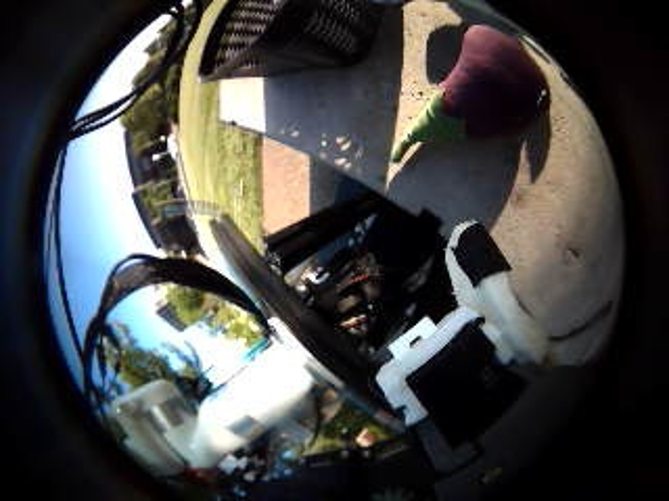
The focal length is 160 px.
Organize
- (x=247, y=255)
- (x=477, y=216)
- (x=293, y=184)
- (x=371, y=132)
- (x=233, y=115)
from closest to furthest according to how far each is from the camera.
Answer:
(x=477, y=216), (x=371, y=132), (x=247, y=255), (x=233, y=115), (x=293, y=184)

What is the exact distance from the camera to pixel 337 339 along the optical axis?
7.59 inches

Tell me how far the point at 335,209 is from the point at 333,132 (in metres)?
0.14

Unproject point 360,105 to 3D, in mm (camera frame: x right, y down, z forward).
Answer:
(36, -193, 169)

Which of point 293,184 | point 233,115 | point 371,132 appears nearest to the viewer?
point 371,132

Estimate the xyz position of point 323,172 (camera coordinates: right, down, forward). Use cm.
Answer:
(-6.7, -45.7, 91.5)

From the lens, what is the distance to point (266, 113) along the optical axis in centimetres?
27.9

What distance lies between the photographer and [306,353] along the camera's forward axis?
0.572 feet

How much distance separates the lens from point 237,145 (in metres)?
1.41

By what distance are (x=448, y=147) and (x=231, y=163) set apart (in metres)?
2.41

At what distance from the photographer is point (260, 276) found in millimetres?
223

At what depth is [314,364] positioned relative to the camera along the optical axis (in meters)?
0.17

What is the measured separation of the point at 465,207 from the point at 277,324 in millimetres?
284

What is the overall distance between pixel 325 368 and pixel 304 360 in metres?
0.03

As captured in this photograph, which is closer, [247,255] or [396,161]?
[396,161]

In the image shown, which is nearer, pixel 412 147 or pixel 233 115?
pixel 412 147

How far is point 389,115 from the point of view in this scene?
0.514 feet

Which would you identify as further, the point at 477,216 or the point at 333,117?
the point at 333,117

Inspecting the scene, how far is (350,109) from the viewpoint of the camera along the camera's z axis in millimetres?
180

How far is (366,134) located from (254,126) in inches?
13.20

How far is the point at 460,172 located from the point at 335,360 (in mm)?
270

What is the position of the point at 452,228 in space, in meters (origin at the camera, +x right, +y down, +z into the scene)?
(0.158, -0.024, 0.180)

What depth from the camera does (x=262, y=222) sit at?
1863mm
